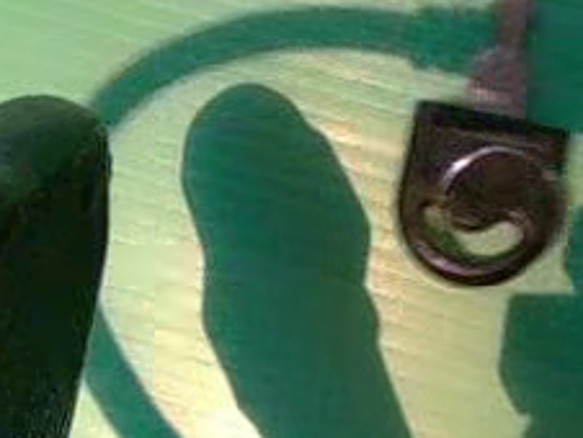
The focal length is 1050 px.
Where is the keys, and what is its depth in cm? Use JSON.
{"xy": [483, 171], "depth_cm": 12.4}
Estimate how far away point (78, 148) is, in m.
0.091
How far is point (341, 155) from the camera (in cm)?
13.1
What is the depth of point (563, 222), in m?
0.125
